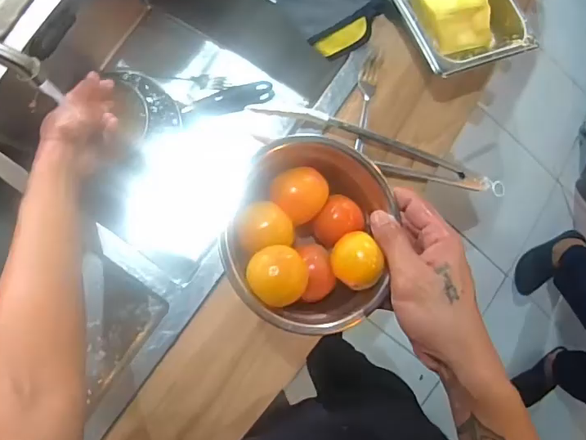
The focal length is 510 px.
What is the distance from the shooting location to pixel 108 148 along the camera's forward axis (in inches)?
28.02

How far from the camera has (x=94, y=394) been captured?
2.332 ft

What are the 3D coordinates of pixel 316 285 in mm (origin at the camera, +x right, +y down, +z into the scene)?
(19, 52, 402)

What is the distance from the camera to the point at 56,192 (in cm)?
46.4

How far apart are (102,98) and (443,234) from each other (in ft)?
1.365

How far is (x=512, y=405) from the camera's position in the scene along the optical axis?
34.8 centimetres

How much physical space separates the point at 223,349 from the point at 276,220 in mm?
224

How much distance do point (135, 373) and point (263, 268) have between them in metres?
0.269

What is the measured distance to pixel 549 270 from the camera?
5.243ft

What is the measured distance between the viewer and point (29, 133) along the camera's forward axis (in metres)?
0.582

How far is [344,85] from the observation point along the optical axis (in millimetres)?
599

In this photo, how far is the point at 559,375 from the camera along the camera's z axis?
1478 mm

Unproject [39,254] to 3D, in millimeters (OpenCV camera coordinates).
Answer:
(-227, 28, 413)

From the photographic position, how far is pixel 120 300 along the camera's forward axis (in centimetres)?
73.5

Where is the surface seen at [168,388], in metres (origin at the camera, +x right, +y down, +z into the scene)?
(-0.141, 0.194, 0.545)
